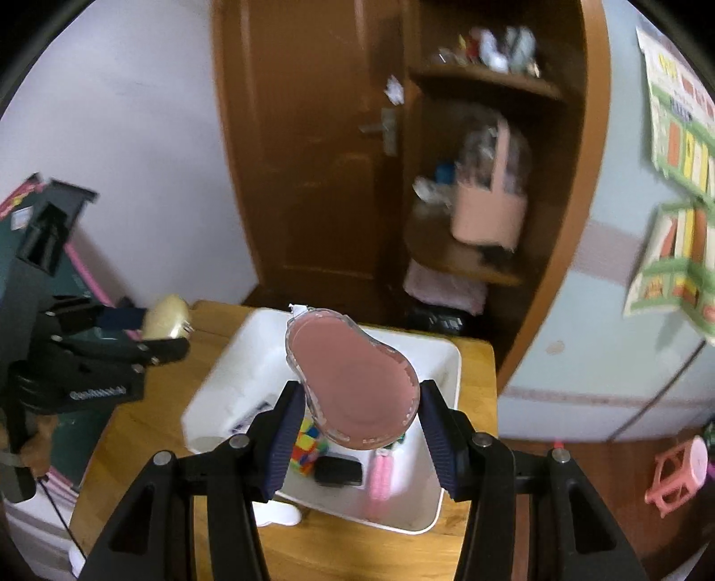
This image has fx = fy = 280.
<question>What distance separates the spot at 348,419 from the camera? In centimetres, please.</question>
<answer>10.2 cm from the camera.</answer>
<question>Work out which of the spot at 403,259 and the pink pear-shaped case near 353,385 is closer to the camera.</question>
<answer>It's the pink pear-shaped case near 353,385.</answer>
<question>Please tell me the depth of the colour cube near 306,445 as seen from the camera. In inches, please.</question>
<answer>11.4 in from the camera.</answer>
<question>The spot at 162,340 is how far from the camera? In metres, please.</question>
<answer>0.151 m from the camera.</answer>
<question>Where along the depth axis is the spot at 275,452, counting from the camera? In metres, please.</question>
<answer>About 0.070 m from the camera.</answer>
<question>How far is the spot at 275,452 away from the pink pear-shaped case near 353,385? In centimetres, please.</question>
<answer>About 4.5 cm apart.</answer>
